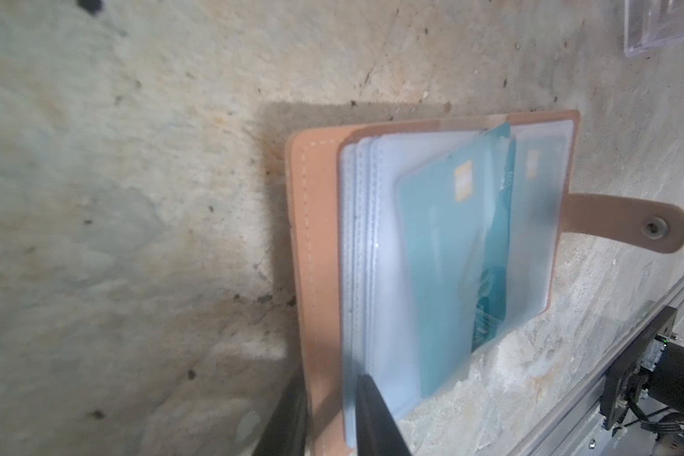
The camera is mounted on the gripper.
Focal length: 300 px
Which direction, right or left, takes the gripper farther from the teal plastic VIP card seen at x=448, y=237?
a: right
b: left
b
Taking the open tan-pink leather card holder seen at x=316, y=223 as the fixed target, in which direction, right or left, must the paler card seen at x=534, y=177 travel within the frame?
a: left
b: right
a
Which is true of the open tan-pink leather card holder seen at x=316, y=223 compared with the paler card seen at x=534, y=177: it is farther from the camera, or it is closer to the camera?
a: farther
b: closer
b
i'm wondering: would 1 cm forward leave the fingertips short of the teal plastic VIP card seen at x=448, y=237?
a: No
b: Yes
b
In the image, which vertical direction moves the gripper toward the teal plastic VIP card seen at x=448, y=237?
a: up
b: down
a
